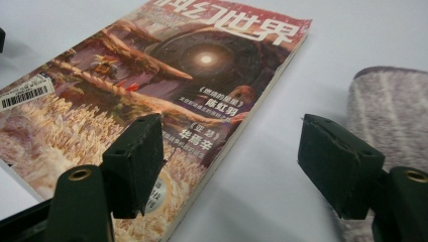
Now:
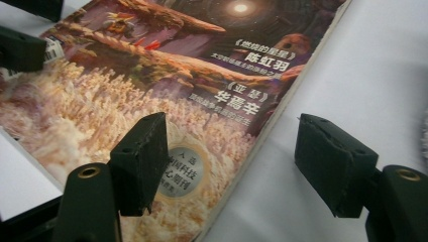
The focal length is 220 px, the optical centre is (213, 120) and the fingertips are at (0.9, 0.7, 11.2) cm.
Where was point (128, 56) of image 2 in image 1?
[111, 96]
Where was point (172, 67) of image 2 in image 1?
[147, 107]
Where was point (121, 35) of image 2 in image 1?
[106, 76]
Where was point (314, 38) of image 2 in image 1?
[258, 91]
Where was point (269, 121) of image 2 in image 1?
[217, 156]
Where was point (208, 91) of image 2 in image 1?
[175, 129]
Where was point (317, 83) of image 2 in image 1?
[259, 125]
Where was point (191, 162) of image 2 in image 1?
[157, 186]
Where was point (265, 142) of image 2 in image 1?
[216, 171]
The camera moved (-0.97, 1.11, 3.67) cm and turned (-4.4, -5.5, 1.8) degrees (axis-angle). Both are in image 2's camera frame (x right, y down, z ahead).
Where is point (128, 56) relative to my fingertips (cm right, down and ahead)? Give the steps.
Match in image 1: (111, 96)
Lens distortion: small
With the camera's turn undone = (111, 96) rotated by (4.4, 5.5, -1.8) degrees = (134, 83)
Disparity in y = 83 - 56 = 27 px
Pixels from centre = 83 - 120 = -37 px
Depth = (focal length * move down - pixels from centre * move ahead) / disparity = (220 * 1.11 - (-37) * 3.67) / 27 = (244.2 - (-135.79)) / 27 = 379.99 / 27 = 14.1 cm
Right of the camera = (x - centre x) * depth / focal length = (128 - 213) * 14.1 / 220 = -5.4 cm
Down from the camera = (y - centre y) * depth / focal length = (56 - 120) * 14.1 / 220 = -4.1 cm
From the fingertips = (right, down, depth) - fingertips = (-5.4, -4.1, 14.1) - (0.9, 0.7, 11.2) = (-6.3, -4.8, 2.9) cm
Between the fingers? no
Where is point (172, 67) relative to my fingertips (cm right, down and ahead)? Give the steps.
Match in image 1: (147, 107)
Lens distortion: small
With the camera's turn undone = (147, 107) rotated by (4.4, 5.5, -1.8) degrees = (168, 92)
Disparity in y = 92 - 67 = 25 px
Pixels from centre = 92 - 120 = -28 px
Depth = (focal length * move down - pixels from centre * move ahead) / disparity = (220 * 1.11 - (-28) * 3.67) / 25 = (244.2 - (-102.76)) / 25 = 346.96 / 25 = 13.9 cm
Right of the camera = (x - centre x) * depth / focal length = (172 - 213) * 13.9 / 220 = -2.6 cm
Down from the camera = (y - centre y) * depth / focal length = (67 - 120) * 13.9 / 220 = -3.3 cm
From the fingertips = (right, down, depth) - fingertips = (-2.6, -3.3, 13.9) - (0.9, 0.7, 11.2) = (-3.5, -4.0, 2.7) cm
Between the fingers? no
